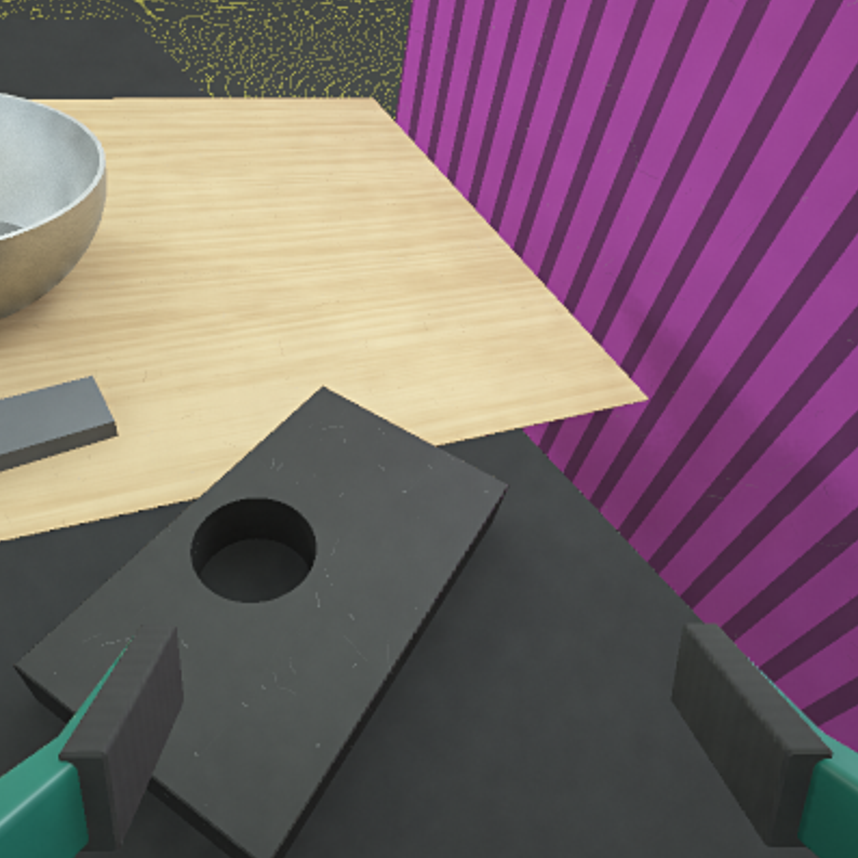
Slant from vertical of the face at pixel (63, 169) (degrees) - 27 degrees
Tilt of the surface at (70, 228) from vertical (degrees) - 9 degrees
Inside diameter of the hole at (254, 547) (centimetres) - 3.8cm
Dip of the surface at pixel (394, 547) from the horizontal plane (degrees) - 0 degrees
